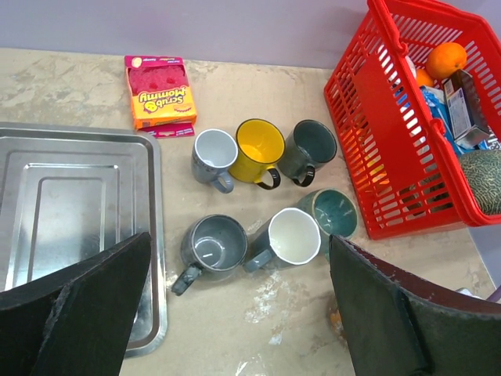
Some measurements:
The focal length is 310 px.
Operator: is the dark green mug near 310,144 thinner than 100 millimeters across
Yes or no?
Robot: yes
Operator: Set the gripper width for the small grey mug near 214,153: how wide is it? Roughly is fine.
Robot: around 64 millimeters
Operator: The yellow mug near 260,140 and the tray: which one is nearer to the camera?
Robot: the tray
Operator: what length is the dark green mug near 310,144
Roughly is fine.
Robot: around 117 millimeters
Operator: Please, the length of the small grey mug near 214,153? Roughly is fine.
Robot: around 90 millimeters
